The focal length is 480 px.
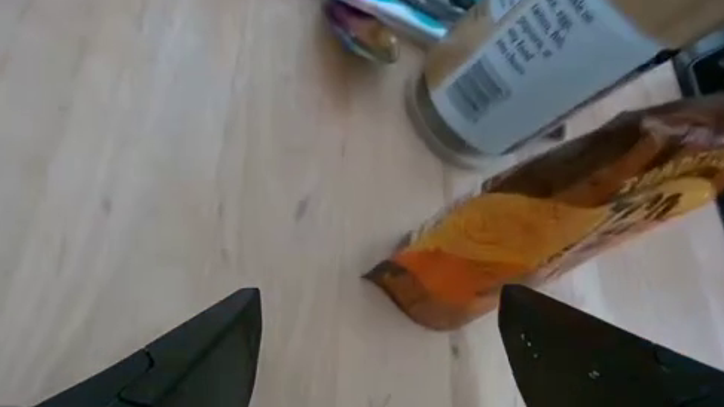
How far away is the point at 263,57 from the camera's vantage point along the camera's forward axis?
18.1 cm

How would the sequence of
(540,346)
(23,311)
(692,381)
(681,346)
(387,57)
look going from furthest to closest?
(681,346) → (387,57) → (23,311) → (540,346) → (692,381)

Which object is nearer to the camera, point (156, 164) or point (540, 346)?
point (540, 346)

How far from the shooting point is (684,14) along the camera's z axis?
0.136m

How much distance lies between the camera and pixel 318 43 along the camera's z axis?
198 millimetres

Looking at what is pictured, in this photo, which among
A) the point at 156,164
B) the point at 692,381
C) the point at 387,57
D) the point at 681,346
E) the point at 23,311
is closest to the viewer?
the point at 692,381

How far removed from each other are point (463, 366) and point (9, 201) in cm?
15.2

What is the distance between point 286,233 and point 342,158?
0.133 ft

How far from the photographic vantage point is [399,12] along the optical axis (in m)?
0.217

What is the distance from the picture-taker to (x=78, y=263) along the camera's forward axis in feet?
0.403

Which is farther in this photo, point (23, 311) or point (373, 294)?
point (373, 294)

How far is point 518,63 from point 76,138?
0.141m

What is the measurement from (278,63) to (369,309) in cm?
9.8

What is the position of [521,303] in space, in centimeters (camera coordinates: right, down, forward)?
(3.2, 2.0, 9.8)

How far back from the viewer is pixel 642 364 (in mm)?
68

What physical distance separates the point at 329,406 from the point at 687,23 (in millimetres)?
150

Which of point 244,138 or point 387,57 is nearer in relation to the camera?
point 244,138

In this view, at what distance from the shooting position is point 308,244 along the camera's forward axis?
161mm

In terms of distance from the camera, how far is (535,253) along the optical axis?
0.402 ft

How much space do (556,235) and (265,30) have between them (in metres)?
0.132

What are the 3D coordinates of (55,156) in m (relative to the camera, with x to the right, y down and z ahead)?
(-0.086, -0.013, 0.130)

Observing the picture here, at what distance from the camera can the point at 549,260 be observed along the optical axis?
0.125 metres

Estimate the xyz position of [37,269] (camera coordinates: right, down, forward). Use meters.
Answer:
(-0.083, 0.017, 0.118)
